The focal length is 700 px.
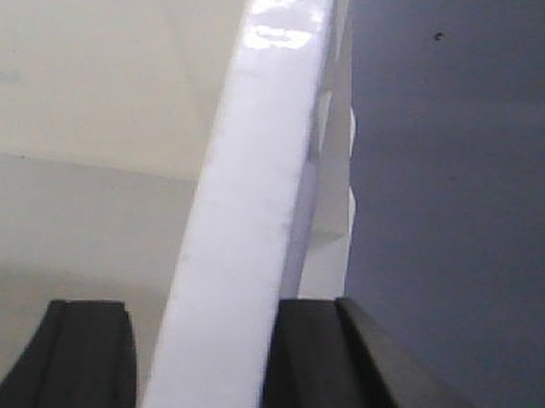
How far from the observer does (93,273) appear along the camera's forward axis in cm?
33.6

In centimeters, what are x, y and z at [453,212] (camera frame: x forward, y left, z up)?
(129.6, -31.8, -1.4)

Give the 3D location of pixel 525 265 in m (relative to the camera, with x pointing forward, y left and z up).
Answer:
(1.239, -0.419, -0.100)

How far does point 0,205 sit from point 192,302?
0.293m

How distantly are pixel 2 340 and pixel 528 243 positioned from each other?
43.01 inches

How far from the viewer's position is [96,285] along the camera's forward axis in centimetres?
33.3

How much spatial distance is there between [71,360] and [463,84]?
143.5cm

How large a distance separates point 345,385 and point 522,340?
1175 millimetres

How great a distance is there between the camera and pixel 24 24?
0.268 m

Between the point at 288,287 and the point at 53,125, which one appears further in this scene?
the point at 53,125

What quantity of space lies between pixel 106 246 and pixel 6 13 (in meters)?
0.126

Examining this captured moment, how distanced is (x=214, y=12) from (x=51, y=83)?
99 millimetres

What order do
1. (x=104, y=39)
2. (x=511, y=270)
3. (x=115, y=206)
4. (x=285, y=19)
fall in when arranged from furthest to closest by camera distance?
(x=511, y=270)
(x=115, y=206)
(x=104, y=39)
(x=285, y=19)

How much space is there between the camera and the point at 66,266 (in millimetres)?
339

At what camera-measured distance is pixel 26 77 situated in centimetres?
30.2

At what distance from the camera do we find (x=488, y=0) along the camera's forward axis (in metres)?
1.553

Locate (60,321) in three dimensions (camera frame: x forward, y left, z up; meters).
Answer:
(0.098, 0.030, -0.017)

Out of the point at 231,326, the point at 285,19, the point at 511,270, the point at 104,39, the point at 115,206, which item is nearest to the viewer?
the point at 231,326

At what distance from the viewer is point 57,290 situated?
0.333 meters

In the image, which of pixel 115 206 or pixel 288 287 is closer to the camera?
pixel 288 287

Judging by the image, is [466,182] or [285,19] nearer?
[285,19]

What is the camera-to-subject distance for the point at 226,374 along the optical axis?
0.090m

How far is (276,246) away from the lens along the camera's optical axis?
0.102 meters
